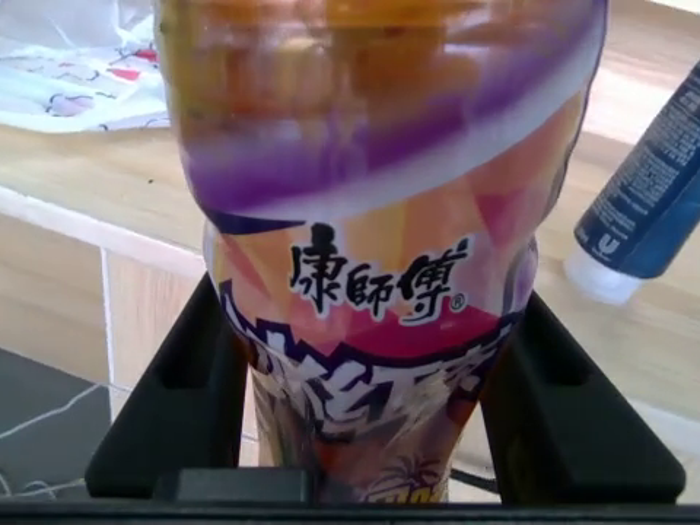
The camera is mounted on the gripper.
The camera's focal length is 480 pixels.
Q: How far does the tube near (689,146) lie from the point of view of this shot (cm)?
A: It's 26.9 centimetres away.
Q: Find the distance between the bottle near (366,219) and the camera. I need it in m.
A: Maybe 0.064 metres.
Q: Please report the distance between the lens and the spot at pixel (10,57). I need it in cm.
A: The depth is 41.2 centimetres.
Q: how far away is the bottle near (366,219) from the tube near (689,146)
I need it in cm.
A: 27.9 centimetres
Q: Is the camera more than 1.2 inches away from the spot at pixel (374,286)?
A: Yes.
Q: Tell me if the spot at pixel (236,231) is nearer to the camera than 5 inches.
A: Yes.
